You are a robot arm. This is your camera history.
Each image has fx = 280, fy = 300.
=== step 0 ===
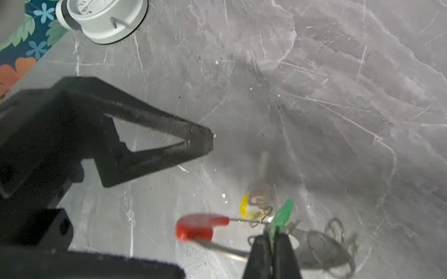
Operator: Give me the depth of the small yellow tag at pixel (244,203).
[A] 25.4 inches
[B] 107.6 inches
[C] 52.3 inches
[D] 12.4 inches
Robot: D
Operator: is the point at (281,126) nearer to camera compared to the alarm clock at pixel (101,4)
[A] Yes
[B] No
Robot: A
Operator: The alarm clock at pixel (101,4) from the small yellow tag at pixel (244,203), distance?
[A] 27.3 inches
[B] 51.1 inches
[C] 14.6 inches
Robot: C
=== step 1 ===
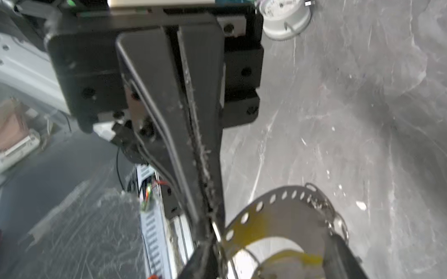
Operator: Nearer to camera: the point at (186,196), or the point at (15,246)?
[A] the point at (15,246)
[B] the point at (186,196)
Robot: B
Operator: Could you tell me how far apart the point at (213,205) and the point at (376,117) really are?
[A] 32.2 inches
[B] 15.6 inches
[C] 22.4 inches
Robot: B
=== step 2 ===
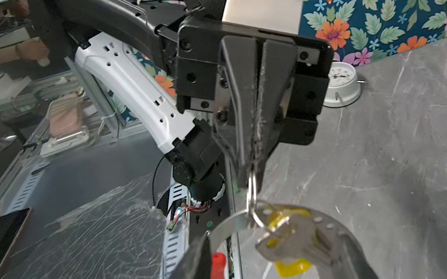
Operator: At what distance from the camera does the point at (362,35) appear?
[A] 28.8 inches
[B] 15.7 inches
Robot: A
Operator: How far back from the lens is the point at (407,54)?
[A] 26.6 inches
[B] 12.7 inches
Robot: A
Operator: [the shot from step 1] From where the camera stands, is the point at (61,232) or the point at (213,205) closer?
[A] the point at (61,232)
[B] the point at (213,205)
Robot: B
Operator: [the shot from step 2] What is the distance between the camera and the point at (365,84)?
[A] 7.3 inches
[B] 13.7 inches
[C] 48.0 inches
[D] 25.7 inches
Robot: D
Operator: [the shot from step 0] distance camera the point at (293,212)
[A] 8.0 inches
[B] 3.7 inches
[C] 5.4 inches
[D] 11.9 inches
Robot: D
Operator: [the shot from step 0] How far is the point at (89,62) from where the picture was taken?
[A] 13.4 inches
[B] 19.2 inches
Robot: B
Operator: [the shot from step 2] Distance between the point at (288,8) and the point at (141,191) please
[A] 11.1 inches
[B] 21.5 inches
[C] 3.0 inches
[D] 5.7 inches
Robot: B
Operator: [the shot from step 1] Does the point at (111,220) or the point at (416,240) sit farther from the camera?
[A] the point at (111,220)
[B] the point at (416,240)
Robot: A
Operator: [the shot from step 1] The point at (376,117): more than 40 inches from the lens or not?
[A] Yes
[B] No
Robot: B
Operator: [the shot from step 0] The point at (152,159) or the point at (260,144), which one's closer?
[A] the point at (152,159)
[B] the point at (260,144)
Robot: A
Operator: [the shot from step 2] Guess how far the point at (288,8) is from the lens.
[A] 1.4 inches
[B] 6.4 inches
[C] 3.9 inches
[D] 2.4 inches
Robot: B
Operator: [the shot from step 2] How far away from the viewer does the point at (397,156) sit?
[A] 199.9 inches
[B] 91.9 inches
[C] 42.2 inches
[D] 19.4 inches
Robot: D
